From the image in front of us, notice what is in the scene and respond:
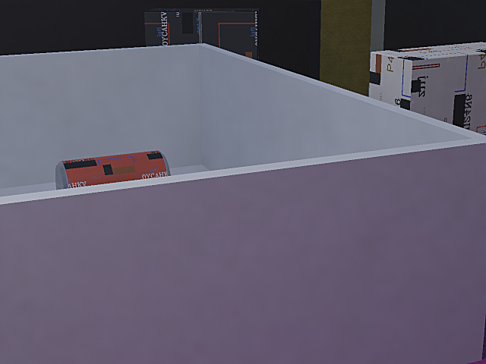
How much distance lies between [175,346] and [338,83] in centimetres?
433.5

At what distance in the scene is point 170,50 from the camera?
1039 mm

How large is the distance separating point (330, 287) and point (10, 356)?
0.673 feet

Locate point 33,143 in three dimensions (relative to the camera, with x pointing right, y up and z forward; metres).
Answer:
(-0.268, 0.049, 1.003)

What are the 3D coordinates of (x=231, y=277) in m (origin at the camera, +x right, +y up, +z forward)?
(-0.007, -0.059, 0.485)

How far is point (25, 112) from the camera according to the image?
988 mm

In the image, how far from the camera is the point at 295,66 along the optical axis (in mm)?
1548

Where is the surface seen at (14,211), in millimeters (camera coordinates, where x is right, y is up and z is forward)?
(-123, -16, 422)

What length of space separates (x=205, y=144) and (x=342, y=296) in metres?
0.581

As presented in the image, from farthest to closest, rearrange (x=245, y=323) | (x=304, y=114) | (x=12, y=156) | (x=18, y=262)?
(x=12, y=156) > (x=304, y=114) > (x=245, y=323) > (x=18, y=262)

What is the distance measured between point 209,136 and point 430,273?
0.555 meters

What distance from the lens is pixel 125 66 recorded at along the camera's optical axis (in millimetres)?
1022

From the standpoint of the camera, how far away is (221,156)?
102.3 cm

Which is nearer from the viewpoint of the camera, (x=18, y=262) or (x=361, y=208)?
(x=18, y=262)

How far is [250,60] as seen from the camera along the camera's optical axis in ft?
2.996

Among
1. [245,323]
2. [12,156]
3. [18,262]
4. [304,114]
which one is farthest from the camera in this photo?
[12,156]

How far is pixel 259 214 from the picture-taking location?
0.481 m

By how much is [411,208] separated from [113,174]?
434 mm

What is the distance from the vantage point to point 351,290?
0.524m

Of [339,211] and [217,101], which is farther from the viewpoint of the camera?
[217,101]

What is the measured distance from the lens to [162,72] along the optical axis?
104.3 centimetres

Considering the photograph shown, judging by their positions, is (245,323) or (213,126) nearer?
(245,323)

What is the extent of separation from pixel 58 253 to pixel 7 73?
1.929 ft
